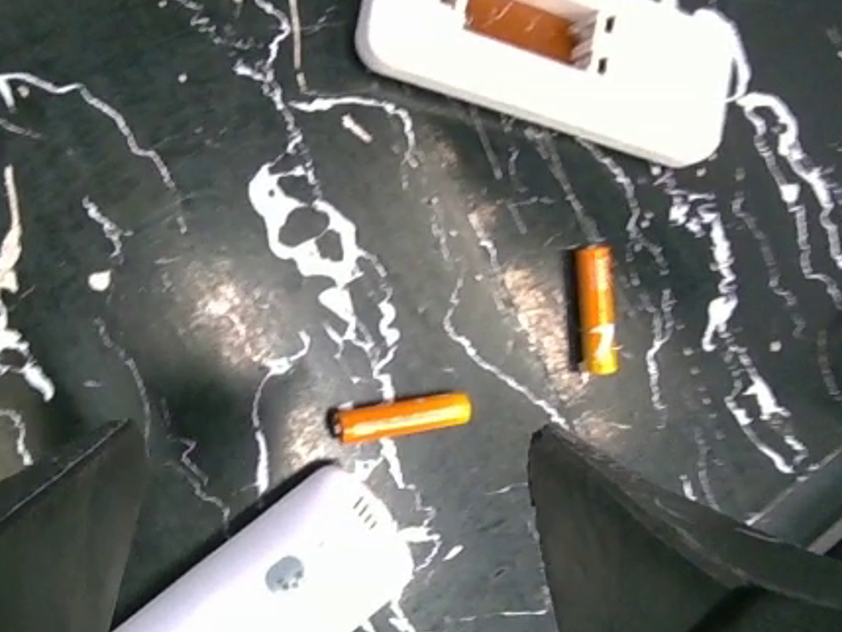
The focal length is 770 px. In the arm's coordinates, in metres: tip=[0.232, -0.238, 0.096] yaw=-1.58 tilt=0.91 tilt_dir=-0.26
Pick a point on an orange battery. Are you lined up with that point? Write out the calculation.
Orange battery: pixel (421, 415)
Spot straight below the gripper: (248, 404)
Offset right in the picture ≈ 0.053 m
Offset up in the picture ≈ -0.003 m
Picture right, in the arm's axes = (cos(yaw), sin(yaw)) = (cos(-1.58), sin(-1.58)) = (-0.009, -1.000)
Picture up, in the arm's axes = (-sin(yaw), cos(yaw)) = (1.000, -0.009)
Move = offset right × picture right + offset up × picture up = 0.053 × (-0.009, -1.000) + (-0.003) × (1.000, -0.009) = (-0.003, -0.053) m
Goal = tip + move = (0.232, -0.238) + (-0.003, -0.053) = (0.229, -0.291) m
Length of the move = √((-0.003)² + (-0.053)²) = 0.053 m
Lined up (within 0.02 m)? 0.053 ≥ 0.02, so no
